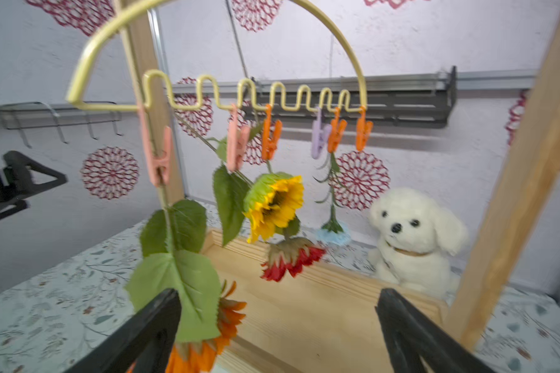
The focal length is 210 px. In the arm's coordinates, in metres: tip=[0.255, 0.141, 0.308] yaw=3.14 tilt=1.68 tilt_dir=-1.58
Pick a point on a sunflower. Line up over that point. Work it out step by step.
Sunflower: pixel (278, 185)
Going straight down, the gripper lands: below the image
Gap right in the image ~ -0.002 m
Gap up in the image ~ 0.147 m
Image right, in the arm's axes = (cos(yaw), sin(yaw)) = (cos(3.14), sin(3.14)) = (-1.000, 0.002)
Image up, in the arm's axes = (-sin(yaw), cos(yaw)) = (-0.002, -1.000)
Move = gap right * image right + gap up * image up = -0.002 * (-1.000, 0.002) + 0.147 * (-0.002, -1.000) = (0.002, -0.147) m
Target = tip + move = (0.255, 0.141) + (0.002, -0.147) = (0.257, -0.006) m
Distance to move = sqrt(0.002**2 + (-0.147)**2) = 0.147 m
Lined up already (within 0.02 m)? 0.147 >= 0.02, so no
